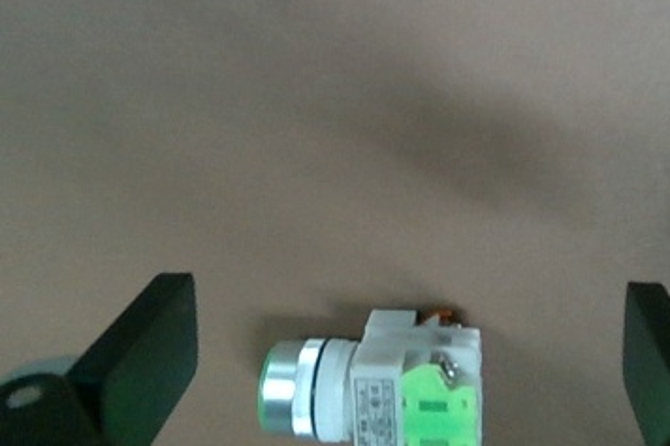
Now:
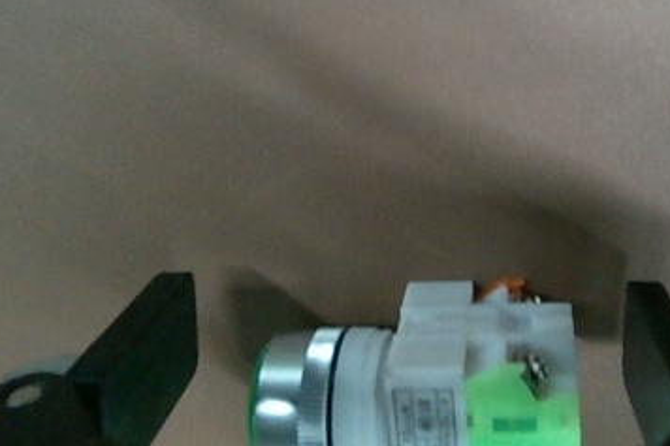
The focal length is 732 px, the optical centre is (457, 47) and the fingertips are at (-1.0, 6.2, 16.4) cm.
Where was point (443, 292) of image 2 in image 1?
[395, 317]
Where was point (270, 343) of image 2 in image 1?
[275, 347]
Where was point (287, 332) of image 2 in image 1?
[287, 340]
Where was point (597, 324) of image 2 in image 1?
[496, 343]
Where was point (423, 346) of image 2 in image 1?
[377, 352]
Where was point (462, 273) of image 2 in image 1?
[410, 305]
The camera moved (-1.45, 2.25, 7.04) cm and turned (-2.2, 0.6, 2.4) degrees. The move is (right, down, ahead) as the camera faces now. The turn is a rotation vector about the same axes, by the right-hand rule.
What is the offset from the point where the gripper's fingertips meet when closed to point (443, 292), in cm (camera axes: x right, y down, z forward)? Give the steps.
Match in image 1: (395, 317)
Lens distortion: small
Corrected for the turn = (395, 317) rotated by (2.2, -0.6, -2.4) degrees = (399, 288)
Parallax in x = 399 − 443 = -44 px
Pixels from centre = 399 − 457 = -58 px
Depth = (focal length × move right − pixels from centre × move ahead) / parallax = (732 × (-1.45) − (-58) × 7.04) / (-44) = (-1061.4 − (-408.32)) / (-44) = -653.08 / (-44) = 14.8 cm
Right of the camera = (x − centre x) × depth / focal length = (443 − 457) × 14.8 / 732 = -0.3 cm
Down from the camera = (y − centre y) × depth / focal length = (292 − 47) × 14.8 / 732 = 5.0 cm
From the fingertips = (right, down, depth) − fingertips = (-0.3, 5.0, 14.8) − (-1.0, 6.2, 16.4) = (0.7, -1.2, -1.6) cm
Between the fingers? maybe
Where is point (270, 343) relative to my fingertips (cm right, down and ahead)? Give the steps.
Match in image 1: (275, 347)
Lens distortion: small
Corrected for the turn = (275, 347) rotated by (2.2, -0.6, -2.4) degrees = (282, 323)
Parallax in y = 323 − 343 = -20 px
Pixels from centre = 323 − 47 = 276 px
Depth = (focal length × move down − pixels from centre × move ahead) / parallax = (732 × 2.25 − 276 × 7.04) / (-20) = (1647 − 1943.04) / (-20) = -296.04 / (-20) = 14.8 cm
Right of the camera = (x − centre x) × depth / focal length = (270 − 457) × 14.8 / 732 = -3.8 cm
Down from the camera = (y − centre y) × depth / focal length = (343 − 47) × 14.8 / 732 = 6.0 cm
From the fingertips = (right, down, depth) − fingertips = (-3.8, 6.0, 14.8) − (-1.0, 6.2, 16.4) = (-2.8, -0.2, -1.6) cm
Between the fingers? maybe
